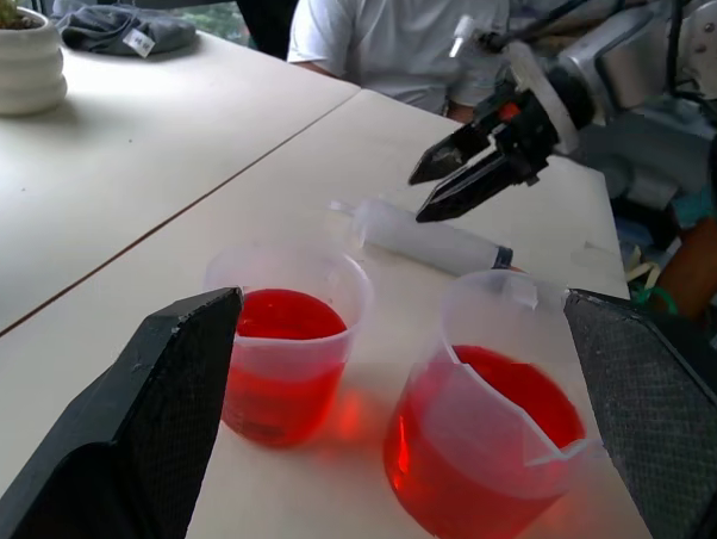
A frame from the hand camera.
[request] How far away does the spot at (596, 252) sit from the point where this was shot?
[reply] 47.0 centimetres
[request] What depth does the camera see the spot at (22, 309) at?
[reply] 27.1 centimetres
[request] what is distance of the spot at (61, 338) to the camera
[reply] 26.1 centimetres
